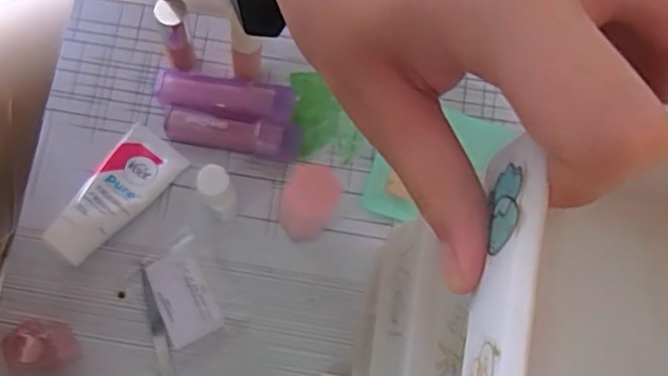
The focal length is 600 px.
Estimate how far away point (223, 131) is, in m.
0.379
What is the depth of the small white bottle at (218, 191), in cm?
35.8
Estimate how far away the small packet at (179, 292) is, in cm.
37.6
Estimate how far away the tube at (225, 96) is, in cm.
39.7
